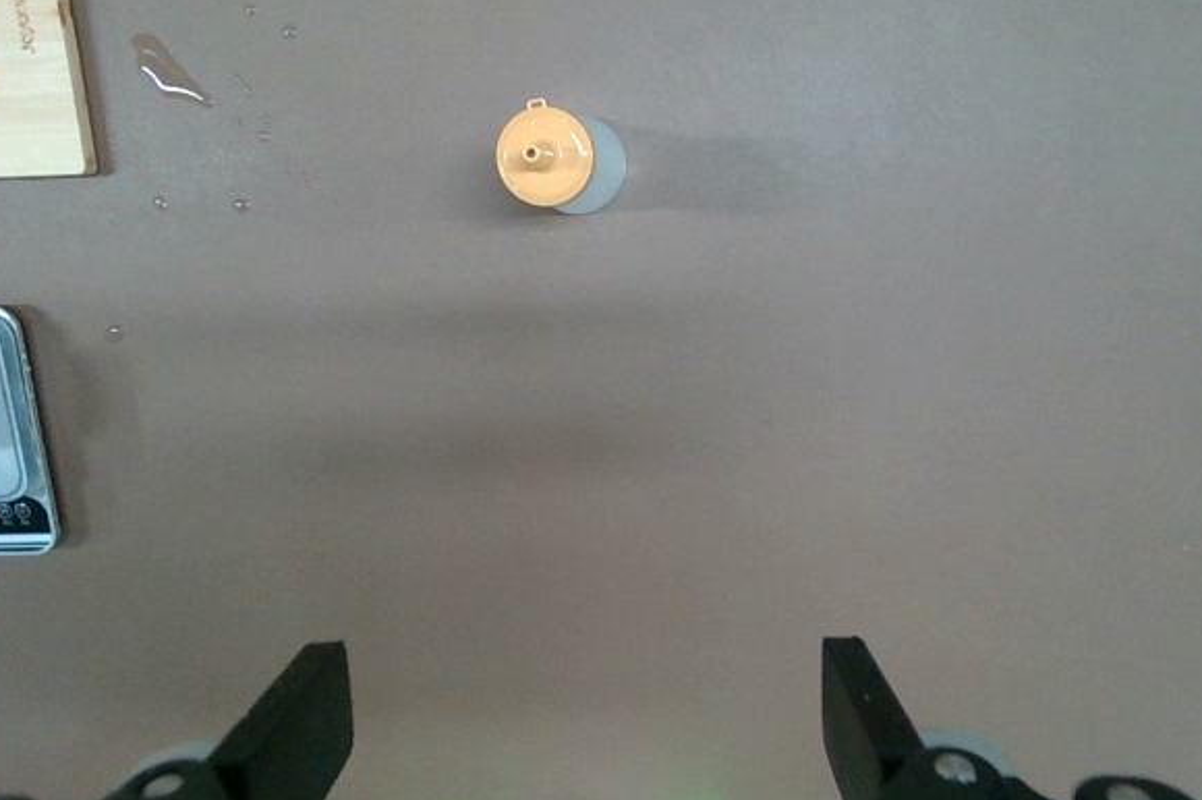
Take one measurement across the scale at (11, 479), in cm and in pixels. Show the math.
Actual size: about 19.4 cm
Edge pixels: (15, 318), (15, 554)
Size in pixels = 554 - 318 = 236 px
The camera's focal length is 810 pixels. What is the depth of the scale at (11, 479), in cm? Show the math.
Distance from the camera = focal length * actual size / size in pixels = 810 * 19.4 / 236 = 66.6 cm
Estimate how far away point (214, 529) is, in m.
0.657
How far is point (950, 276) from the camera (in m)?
0.590
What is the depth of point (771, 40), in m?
0.562
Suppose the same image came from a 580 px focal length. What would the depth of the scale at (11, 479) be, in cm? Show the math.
Distance from the camera = focal length * actual size / size in pixels = 580 * 19.4 / 236 = 47.7 cm
